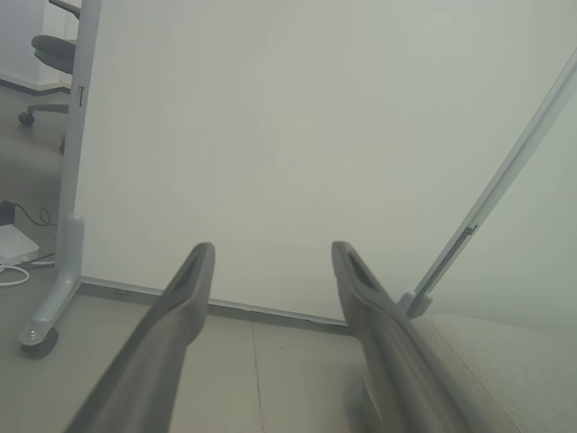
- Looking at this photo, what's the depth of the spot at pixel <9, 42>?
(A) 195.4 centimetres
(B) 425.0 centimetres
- (A) 195.4 centimetres
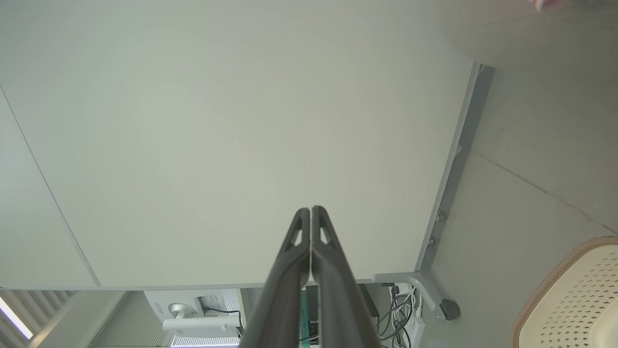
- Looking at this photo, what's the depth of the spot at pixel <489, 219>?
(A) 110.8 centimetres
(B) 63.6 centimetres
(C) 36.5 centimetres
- (B) 63.6 centimetres
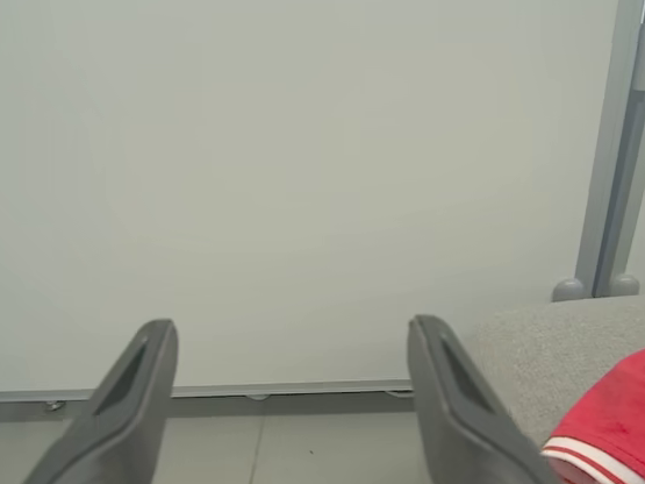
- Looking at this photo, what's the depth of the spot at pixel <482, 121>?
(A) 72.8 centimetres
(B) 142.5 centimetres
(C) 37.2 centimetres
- (A) 72.8 centimetres
